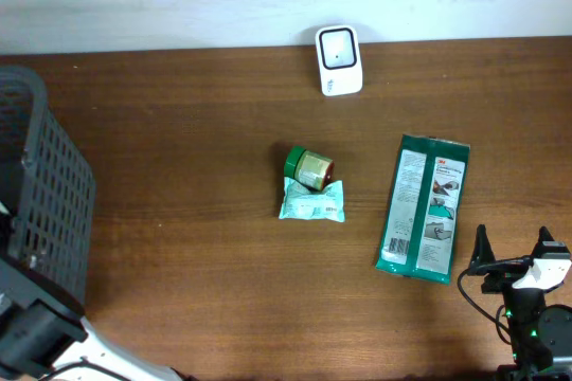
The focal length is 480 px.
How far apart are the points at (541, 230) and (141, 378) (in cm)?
61.8
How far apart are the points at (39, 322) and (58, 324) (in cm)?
1.8
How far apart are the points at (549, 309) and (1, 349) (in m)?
0.62
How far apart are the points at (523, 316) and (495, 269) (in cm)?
7.5
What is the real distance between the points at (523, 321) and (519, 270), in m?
0.07
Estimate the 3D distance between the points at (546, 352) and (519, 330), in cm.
7.4
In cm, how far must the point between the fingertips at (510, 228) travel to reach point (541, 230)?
4.9
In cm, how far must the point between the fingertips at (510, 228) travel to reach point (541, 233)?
4.9
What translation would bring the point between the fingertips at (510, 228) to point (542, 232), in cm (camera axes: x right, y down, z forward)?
4.9, 0.6, -0.9
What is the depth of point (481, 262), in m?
0.70
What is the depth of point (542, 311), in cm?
60.9
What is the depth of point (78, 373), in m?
0.55
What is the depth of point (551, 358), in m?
0.59
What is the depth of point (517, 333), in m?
0.68
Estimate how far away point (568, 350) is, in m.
0.59
